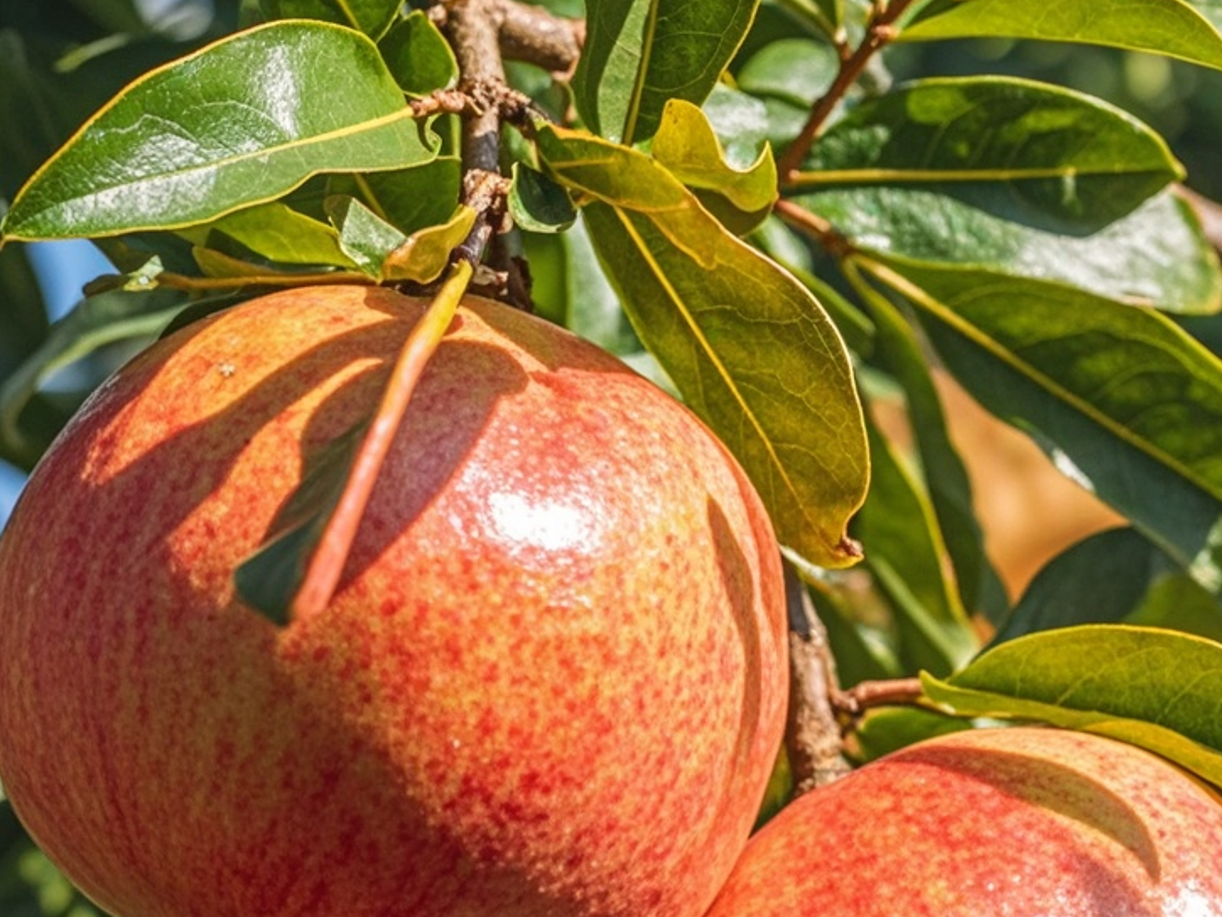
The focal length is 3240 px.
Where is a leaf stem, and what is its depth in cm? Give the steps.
Pixel: (378, 450)
Endpoints: (297, 622), (465, 259)
Size in pixels = √((465 - 297)² + (622 - 259)²) = 400 px
True size ≈ 3.8 cm
Distance = focal length × true size / size in pixels = 3240 × 3.8 / 400 = 30.8 cm
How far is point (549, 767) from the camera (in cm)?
34.1
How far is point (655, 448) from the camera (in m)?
0.356
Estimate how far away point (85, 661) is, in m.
0.341
